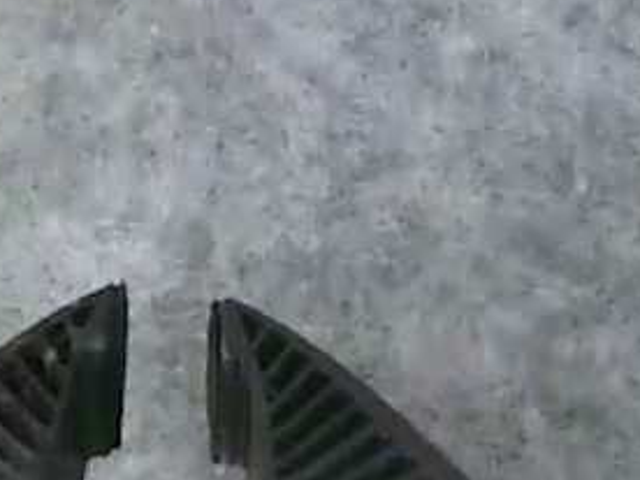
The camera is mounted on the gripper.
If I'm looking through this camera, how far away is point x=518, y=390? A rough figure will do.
15 centimetres from the camera.

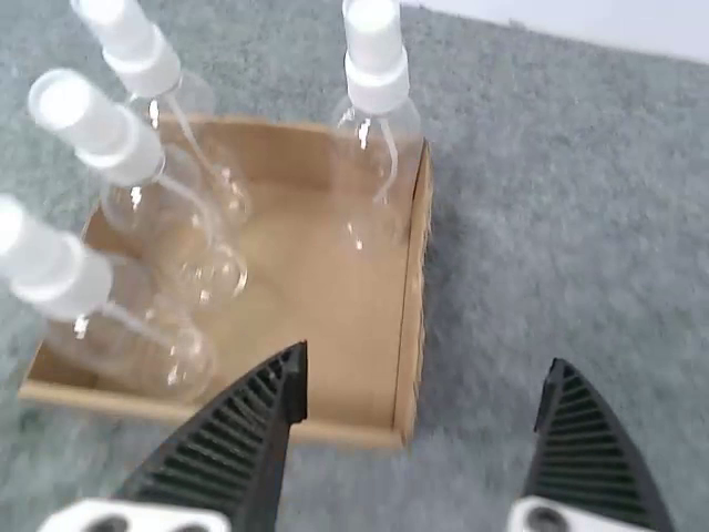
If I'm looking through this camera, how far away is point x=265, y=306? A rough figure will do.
27 centimetres from the camera.

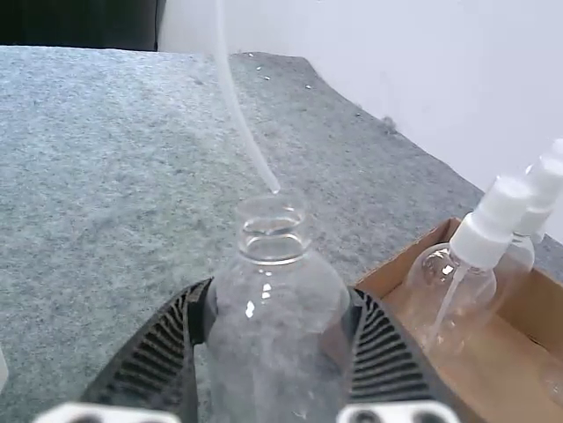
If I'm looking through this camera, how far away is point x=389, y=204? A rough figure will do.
41 centimetres from the camera.

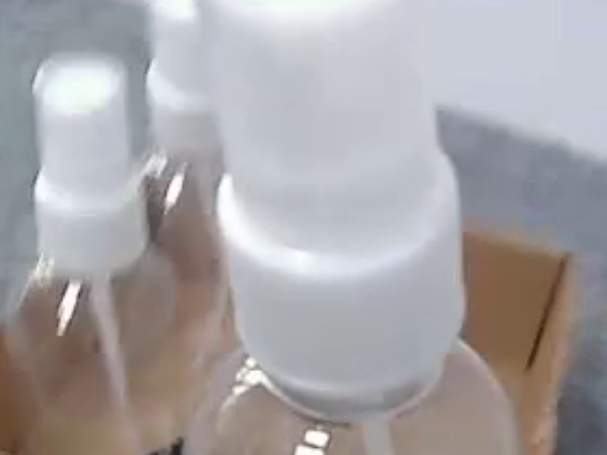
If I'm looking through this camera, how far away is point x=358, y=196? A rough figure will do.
8 centimetres from the camera.

